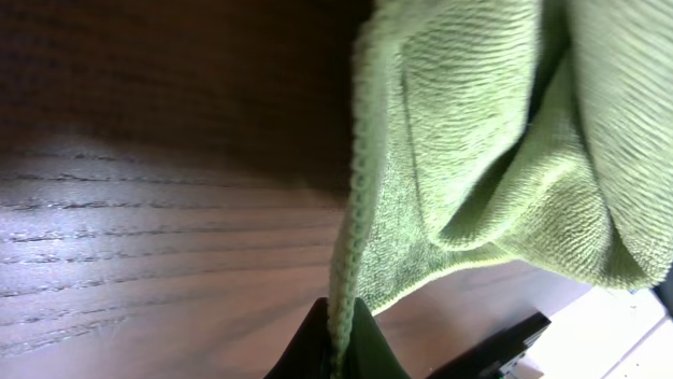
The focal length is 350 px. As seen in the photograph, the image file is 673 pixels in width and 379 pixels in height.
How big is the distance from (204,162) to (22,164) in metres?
0.035

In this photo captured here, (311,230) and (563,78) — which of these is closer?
(563,78)

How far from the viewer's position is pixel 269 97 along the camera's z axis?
0.089 meters

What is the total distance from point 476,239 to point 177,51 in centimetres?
11.3

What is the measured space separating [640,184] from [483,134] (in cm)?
4.5

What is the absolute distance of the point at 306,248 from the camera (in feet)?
0.432

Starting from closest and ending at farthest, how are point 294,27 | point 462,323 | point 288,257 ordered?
point 294,27, point 288,257, point 462,323

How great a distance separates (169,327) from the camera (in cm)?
11.6

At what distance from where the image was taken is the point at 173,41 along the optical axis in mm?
70

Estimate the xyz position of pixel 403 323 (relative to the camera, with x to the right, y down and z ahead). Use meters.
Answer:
(0.045, 0.090, 0.233)

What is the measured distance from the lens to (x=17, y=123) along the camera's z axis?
0.064 meters

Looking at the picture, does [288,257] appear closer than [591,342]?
Yes

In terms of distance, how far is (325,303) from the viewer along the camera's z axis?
8.7 centimetres

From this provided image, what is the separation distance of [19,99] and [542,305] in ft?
2.030

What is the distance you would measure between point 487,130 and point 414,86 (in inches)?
1.08

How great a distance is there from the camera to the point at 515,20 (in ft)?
0.268

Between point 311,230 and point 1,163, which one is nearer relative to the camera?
point 1,163

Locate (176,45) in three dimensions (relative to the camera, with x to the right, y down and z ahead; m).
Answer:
(-0.033, -0.029, 0.071)

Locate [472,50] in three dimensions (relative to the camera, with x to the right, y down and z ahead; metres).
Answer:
(0.034, -0.034, 0.086)

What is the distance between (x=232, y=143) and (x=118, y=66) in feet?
0.099

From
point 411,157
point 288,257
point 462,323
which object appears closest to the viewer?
point 411,157

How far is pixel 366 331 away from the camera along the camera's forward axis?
0.071 m

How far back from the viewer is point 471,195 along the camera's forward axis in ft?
0.403
